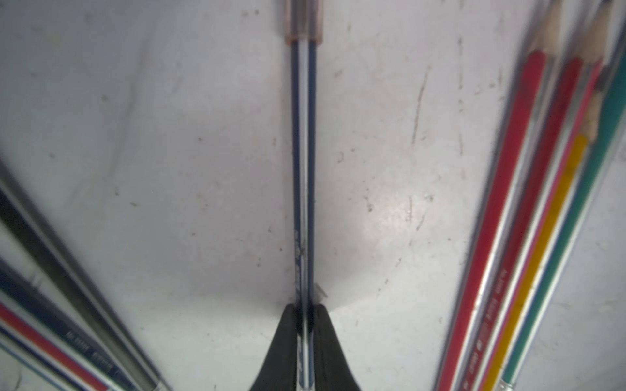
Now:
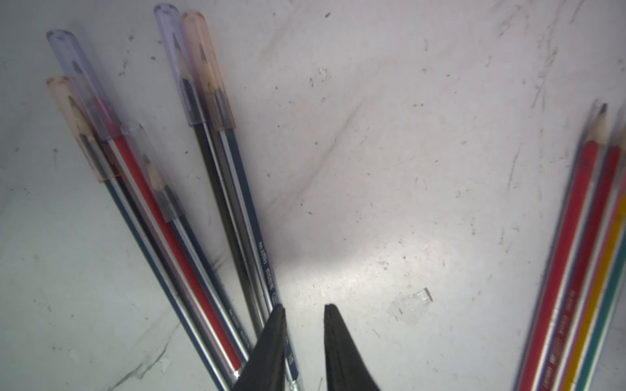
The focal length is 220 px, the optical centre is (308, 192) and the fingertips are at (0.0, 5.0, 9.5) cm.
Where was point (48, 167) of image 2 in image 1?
out of view
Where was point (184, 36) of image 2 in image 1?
out of view
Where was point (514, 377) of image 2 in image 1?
[436, 364]
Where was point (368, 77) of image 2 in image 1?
out of view
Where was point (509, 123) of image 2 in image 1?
[406, 34]
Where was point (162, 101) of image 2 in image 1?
out of view
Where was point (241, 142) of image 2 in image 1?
out of view
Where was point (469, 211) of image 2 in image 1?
[360, 179]
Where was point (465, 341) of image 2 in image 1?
[375, 335]
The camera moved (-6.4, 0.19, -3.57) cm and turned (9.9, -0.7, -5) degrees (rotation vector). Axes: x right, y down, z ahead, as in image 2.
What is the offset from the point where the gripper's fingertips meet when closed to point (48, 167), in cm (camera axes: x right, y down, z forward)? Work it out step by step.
Match in image 1: out of view, so can't triangulate
Estimated depth ≈ 11.3 cm
Right of the camera = (x - centre x) · depth / focal length = (48 - 308) · 11.3 / 220 = -13.4 cm
Down from the camera = (y - centre y) · depth / focal length = (167 - 192) · 11.3 / 220 = -1.3 cm
From the fingertips = (right, down, depth) - fingertips = (-13.4, -1.3, 11.3) - (0.0, 5.0, 9.5) = (-13.4, -6.3, 1.8) cm
Is that point where the fingertips would close? no
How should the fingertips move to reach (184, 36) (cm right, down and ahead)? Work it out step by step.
Match in image 1: out of view, so can't triangulate
Estimated depth ≈ 10.0 cm
Right of the camera ≈ -5.6 cm
Down from the camera ≈ -6.7 cm
From the fingertips = (right, down, depth) - fingertips = (-5.6, -6.7, 10.0) - (0.0, 5.0, 9.5) = (-5.6, -11.7, 0.5) cm
Is that point where the fingertips would close? no
